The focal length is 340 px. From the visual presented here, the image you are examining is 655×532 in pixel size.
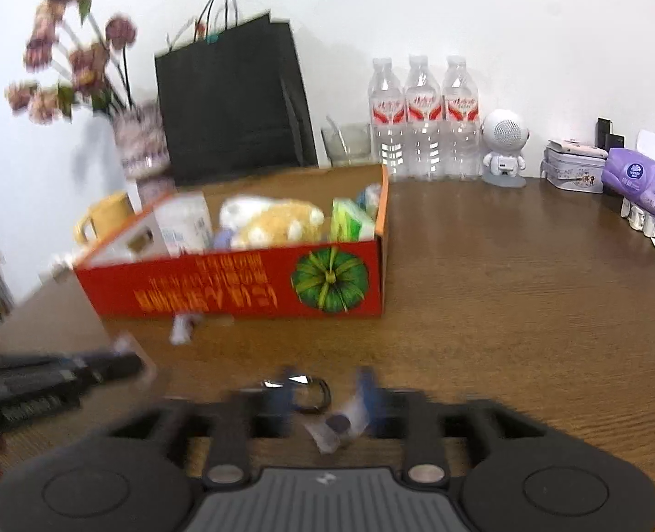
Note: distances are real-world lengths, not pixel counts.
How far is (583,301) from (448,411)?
0.256m

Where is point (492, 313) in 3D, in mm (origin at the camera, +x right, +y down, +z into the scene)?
(135, 36, 253)

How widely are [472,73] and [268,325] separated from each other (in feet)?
1.797

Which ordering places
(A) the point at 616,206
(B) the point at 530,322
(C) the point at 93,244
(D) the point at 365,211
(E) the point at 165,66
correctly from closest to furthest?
(B) the point at 530,322, (D) the point at 365,211, (A) the point at 616,206, (E) the point at 165,66, (C) the point at 93,244

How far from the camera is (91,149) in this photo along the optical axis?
2.389 ft

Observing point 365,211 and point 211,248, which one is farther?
point 211,248

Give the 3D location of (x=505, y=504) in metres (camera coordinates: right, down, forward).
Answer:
(0.030, 0.039, 0.041)

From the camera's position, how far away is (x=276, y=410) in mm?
87

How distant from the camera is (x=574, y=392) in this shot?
0.554ft

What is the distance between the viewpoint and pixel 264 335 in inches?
10.72

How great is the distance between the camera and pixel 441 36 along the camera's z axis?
48.0 centimetres

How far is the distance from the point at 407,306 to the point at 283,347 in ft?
0.354

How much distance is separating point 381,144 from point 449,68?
0.623 ft

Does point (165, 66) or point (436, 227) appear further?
point (165, 66)

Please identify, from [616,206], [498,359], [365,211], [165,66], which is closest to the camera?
[498,359]

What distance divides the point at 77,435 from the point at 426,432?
10.58 inches

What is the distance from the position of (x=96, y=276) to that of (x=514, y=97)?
0.694m

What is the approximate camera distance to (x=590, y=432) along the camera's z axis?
0.463 ft

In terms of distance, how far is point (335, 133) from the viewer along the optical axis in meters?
0.597

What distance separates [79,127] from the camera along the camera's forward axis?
0.701 metres

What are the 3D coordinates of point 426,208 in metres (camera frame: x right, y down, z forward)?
(0.139, -0.082, 0.465)

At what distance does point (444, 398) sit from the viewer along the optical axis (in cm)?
19.2
